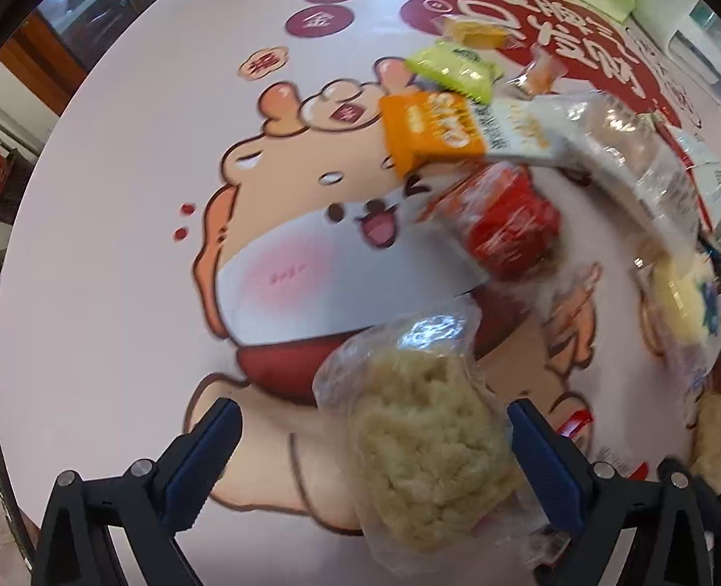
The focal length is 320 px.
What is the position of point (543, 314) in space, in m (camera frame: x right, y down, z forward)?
(0.087, 0.009, 0.133)

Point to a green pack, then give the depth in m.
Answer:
(448, 69), 0.129 m

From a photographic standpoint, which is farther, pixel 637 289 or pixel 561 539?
pixel 637 289

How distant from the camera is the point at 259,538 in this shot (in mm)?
115

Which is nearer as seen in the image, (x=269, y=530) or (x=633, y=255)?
(x=269, y=530)

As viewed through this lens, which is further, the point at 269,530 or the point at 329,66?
the point at 329,66

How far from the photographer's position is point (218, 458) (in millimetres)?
83

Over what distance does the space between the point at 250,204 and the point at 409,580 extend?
208 mm

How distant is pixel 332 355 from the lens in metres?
0.131

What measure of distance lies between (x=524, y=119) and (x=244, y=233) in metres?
0.157

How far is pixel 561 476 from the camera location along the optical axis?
6.0 centimetres

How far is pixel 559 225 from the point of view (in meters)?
0.109

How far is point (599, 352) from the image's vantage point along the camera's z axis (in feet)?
0.419

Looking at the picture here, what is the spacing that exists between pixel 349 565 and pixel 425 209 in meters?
0.179

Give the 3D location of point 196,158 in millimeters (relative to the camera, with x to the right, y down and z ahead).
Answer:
(-96, -80, 156)

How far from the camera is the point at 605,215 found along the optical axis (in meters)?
0.143

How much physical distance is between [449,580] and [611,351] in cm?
14.9

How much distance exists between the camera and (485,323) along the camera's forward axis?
0.436 ft

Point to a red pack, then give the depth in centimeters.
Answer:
[505, 216], 11.1 centimeters
